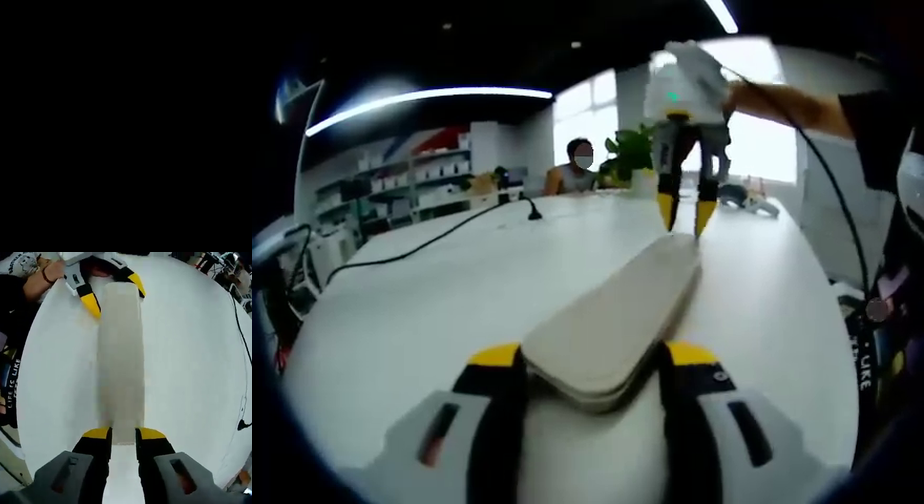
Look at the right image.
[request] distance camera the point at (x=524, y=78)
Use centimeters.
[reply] about 288.1 cm
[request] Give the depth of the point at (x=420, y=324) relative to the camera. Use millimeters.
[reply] about 131 mm
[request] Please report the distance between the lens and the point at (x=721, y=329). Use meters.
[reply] about 0.127 m
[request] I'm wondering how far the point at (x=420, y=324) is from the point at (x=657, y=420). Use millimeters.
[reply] about 183 mm
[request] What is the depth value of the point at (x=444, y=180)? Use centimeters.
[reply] about 365.7 cm
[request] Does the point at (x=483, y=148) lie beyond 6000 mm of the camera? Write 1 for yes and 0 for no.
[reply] 0
